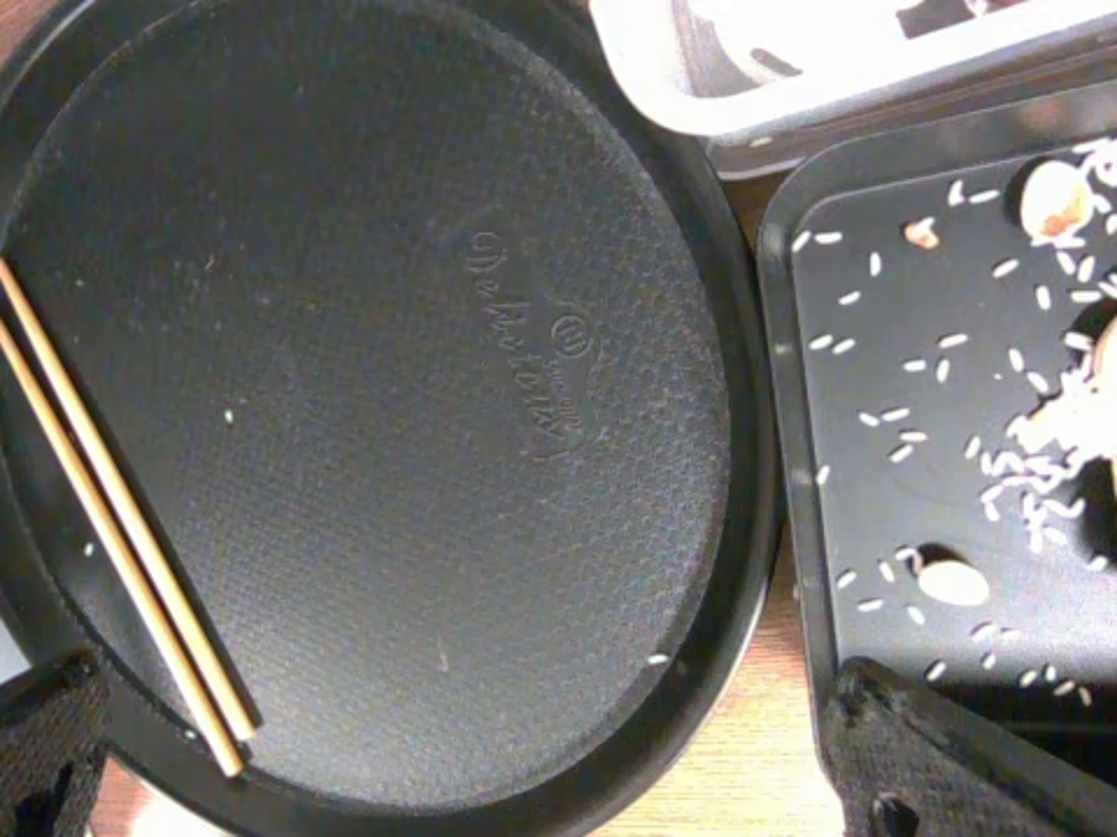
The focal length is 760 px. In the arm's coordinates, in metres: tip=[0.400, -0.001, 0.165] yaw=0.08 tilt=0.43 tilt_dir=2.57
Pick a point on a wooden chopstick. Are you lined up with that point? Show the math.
Wooden chopstick: at (89, 440)
Where the gripper would land: (641, 441)
Gap right in the picture ~ -0.241 m
Gap up in the picture ~ -0.017 m
Picture right, in the arm's axes = (cos(yaw), sin(yaw)) = (cos(0.08), sin(0.08)) = (0.997, 0.080)
Picture up, in the arm's axes = (-sin(yaw), cos(yaw)) = (-0.080, 0.997)
Move = gap right * picture right + gap up * picture up = -0.241 * (0.997, 0.080) + (-0.017) * (-0.080, 0.997) = (-0.239, -0.036) m
Goal = tip + move = (0.400, -0.001) + (-0.239, -0.036) = (0.161, -0.037) m
Length of the move = sqrt((-0.239)**2 + (-0.036)**2) = 0.242 m
Lined up (within 0.02 m)? 0.242 >= 0.02, so no
